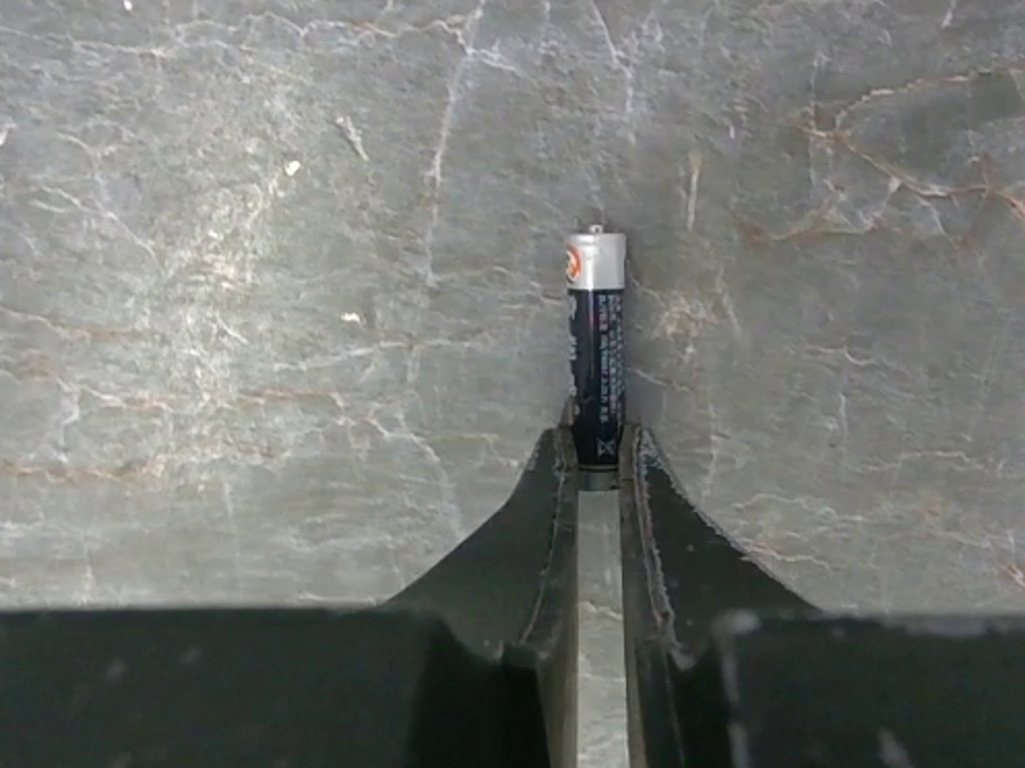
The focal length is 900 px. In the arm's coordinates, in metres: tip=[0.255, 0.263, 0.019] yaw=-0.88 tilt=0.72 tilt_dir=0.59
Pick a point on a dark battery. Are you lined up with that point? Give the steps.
Dark battery: pixel (596, 323)
Where the gripper would land if lowered vertically: (599, 434)
Offset right in the image ≈ 0.000 m
Offset up in the image ≈ 0.020 m
Image right, in the arm's axes = (cos(yaw), sin(yaw)) = (cos(-0.88), sin(-0.88)) = (0.637, -0.771)
Image up, in the arm's axes = (-sin(yaw), cos(yaw)) = (0.771, 0.637)
Move = offset right × image right + offset up × image up = 0.000 × (0.637, -0.771) + 0.020 × (0.771, 0.637) = (0.015, 0.013) m
Goal = tip + move = (0.255, 0.263) + (0.015, 0.013) = (0.270, 0.276) m
Length of the move = √(0.015² + 0.013²) = 0.01985 m
Lined up (within 0.02 m)? 0.01985 < 0.02, so yes
